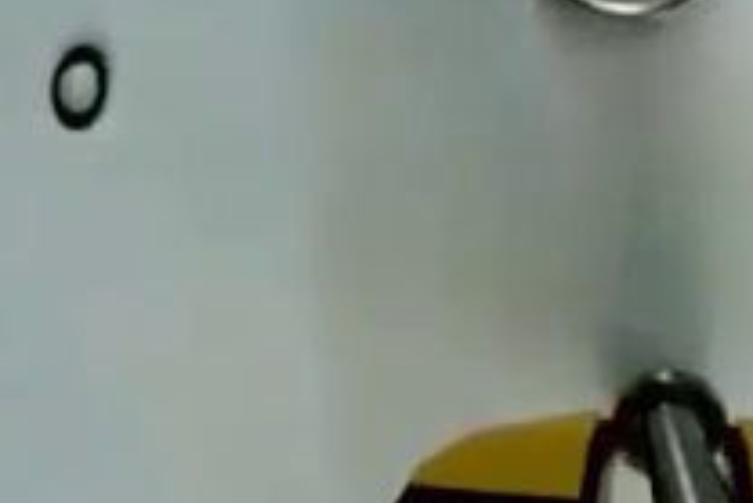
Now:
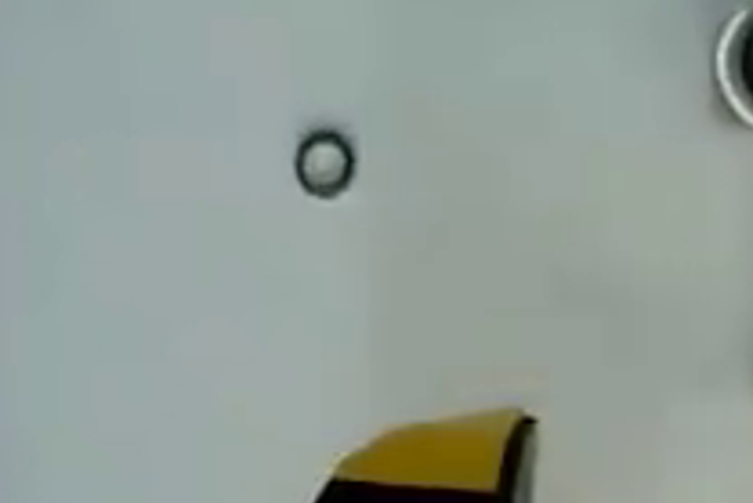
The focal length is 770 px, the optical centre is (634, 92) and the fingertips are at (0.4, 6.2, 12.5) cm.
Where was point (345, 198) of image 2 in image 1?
[100, 127]
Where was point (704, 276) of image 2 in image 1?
[544, 213]
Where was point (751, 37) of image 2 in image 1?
out of view
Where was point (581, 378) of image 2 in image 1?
[403, 341]
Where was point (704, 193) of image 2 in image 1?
[531, 102]
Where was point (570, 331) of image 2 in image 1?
[385, 285]
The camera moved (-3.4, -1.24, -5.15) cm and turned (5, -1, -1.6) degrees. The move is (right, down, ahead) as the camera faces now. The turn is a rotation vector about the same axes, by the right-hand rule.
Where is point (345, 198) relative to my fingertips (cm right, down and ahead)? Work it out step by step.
Match in image 1: (100, 127)
Lens distortion: too large to triangulate
Depth ≈ 19.4 cm
Right of the camera ≈ -7.7 cm
Down from the camera ≈ 2.8 cm
From the fingertips = (right, down, depth) - fingertips = (-7.7, 2.8, 19.4) - (0.4, 6.2, 12.5) = (-8.1, -3.4, 6.9) cm
Between the fingers? no
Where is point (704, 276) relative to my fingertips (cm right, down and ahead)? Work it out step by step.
Match in image 1: (544, 213)
Lens distortion: small
Corrected for the turn = (544, 213) rotated by (-5, 1, 1.6) degrees = (552, 280)
Shift in x = 552 - 704 = -152 px
Pixels from centre = 552 - 634 = -82 px
Depth = (focal length * move right - pixels from centre * move ahead) / shift = (770 * (-3.4) - (-82) * (-5.15)) / (-152) = (-2618 - 422.3) / (-152) = -3040.3 / (-152) = 20.0 cm
Right of the camera = (x - centre x) * depth / focal length = (704 - 634) * 20.0 / 770 = 1.8 cm
Down from the camera = (y - centre y) * depth / focal length = (276 - 92) * 20.0 / 770 = 4.8 cm
From the fingertips = (right, down, depth) - fingertips = (1.8, 4.8, 20.0) - (0.4, 6.2, 12.5) = (1.4, -1.4, 7.5) cm
Between the fingers? no
